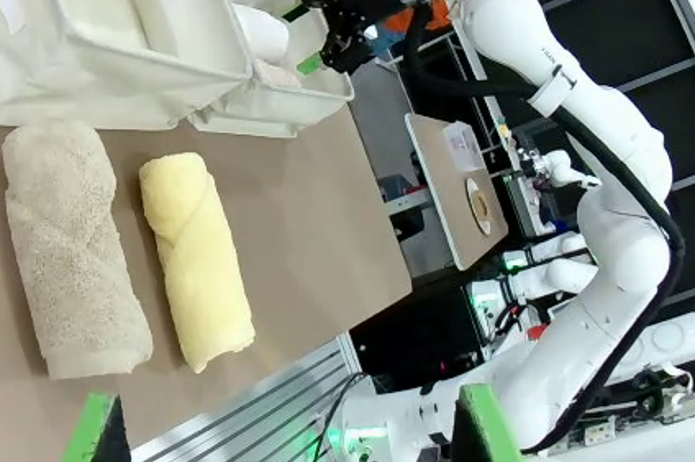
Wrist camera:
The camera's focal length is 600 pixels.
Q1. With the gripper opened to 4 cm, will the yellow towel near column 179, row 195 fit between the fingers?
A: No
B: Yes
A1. A

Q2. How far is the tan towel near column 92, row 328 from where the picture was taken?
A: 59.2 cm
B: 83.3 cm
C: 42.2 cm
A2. C

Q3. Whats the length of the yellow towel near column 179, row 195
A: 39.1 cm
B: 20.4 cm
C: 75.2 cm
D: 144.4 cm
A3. B

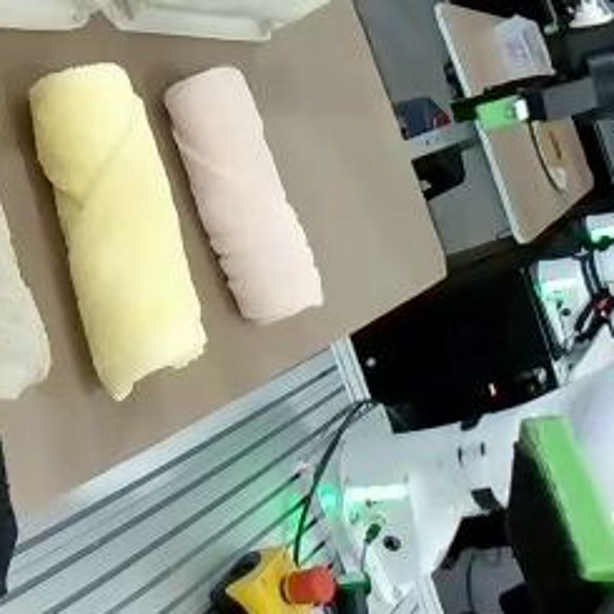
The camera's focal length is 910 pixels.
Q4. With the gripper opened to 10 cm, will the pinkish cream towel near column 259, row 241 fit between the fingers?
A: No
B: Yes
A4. B

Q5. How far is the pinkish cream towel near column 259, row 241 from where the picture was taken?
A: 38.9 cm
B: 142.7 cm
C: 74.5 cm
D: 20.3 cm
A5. C

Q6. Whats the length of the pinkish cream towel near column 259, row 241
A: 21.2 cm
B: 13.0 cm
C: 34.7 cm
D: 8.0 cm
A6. A

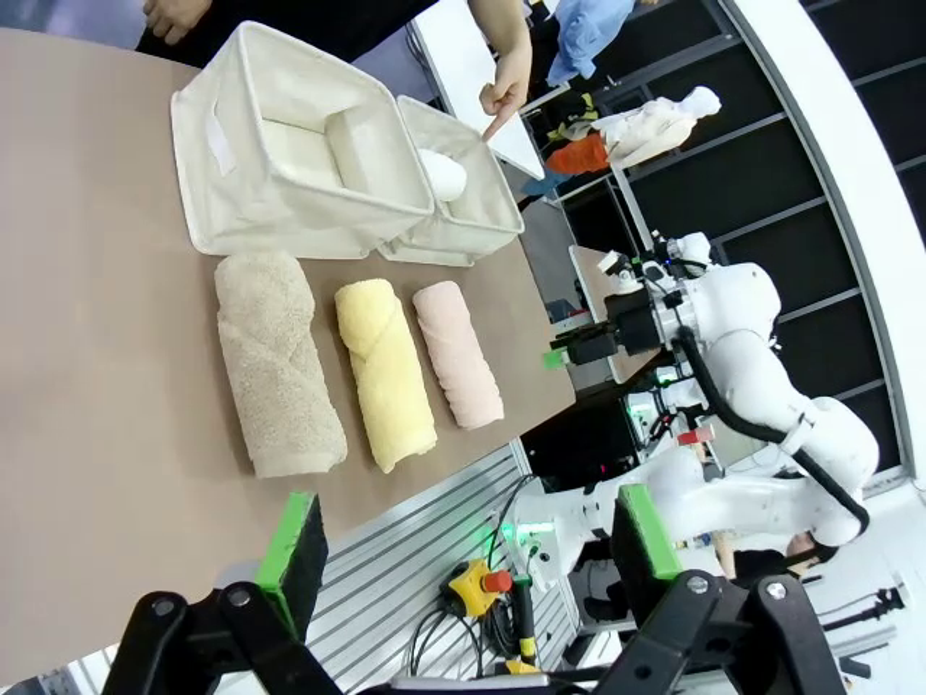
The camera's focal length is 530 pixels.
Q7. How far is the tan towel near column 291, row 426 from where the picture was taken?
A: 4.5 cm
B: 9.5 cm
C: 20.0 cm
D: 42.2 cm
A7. D

